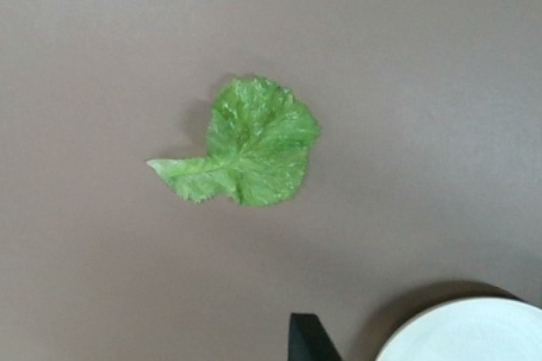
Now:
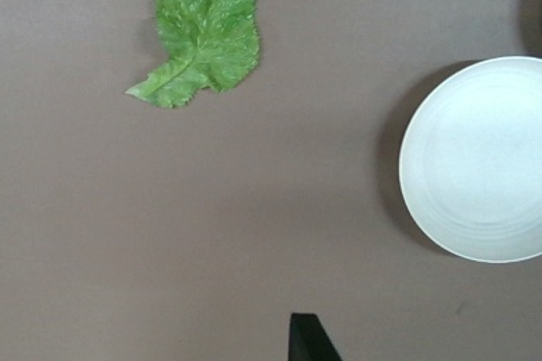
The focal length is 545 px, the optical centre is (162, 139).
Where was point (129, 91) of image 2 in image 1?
[151, 163]
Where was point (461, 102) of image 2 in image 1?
[465, 322]
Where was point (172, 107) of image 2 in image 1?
[187, 198]
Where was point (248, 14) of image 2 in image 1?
[305, 145]
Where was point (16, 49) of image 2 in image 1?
[56, 68]
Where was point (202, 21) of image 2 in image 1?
[256, 130]
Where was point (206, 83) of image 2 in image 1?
[231, 192]
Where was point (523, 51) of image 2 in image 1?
out of view
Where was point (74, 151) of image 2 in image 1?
[69, 195]
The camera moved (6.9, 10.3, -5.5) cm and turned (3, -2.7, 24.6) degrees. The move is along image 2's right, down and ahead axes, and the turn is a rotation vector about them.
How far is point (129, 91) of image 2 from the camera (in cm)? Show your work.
Match in image 1: (151, 163)
Lens distortion: small
With the camera's turn undone = (151, 163) rotated by (-3, 2.7, -24.6) degrees = (193, 188)
Parallax in y = 188 - 91 = 97 px
Pixels from centre = 188 - 139 = 49 px
Depth = (focal length * move down - pixels from centre * move ahead) / parallax = (545 * 10.3 - 49 * (-5.5)) / 97 = (5613.5 - (-269.5)) / 97 = 5883 / 97 = 60.6 cm
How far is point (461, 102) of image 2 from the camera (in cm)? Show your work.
Match in image 1: (465, 322)
Lens distortion: small
With the camera's turn undone = (465, 322) rotated by (-3, 2.7, -24.6) degrees = (561, 204)
Parallax in y = 204 - 102 = 102 px
Pixels from centre = 204 - 139 = 65 px
Depth = (focal length * move down - pixels from centre * move ahead) / parallax = (545 * 10.3 - 65 * (-5.5)) / 102 = (5613.5 - (-357.5)) / 102 = 5971 / 102 = 58.5 cm
